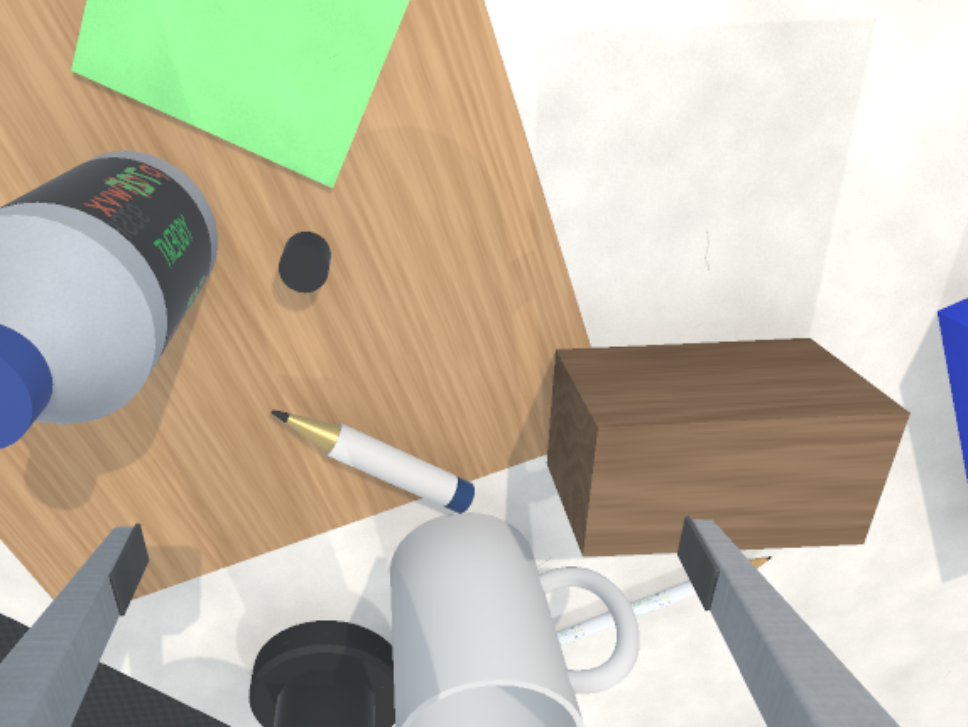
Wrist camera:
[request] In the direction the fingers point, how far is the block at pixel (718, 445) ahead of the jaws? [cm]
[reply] 12.7
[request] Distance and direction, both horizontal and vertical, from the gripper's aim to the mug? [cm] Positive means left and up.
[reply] -3.6, -14.3
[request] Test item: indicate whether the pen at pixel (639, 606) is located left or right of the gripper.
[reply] right
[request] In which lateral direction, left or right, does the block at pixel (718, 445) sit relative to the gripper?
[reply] right
